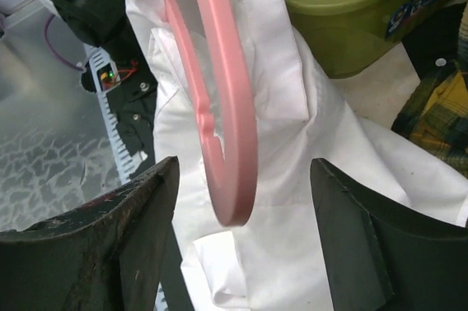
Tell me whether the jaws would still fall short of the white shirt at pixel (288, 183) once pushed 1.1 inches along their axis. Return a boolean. true
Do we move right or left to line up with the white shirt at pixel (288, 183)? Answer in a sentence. I'd say right.
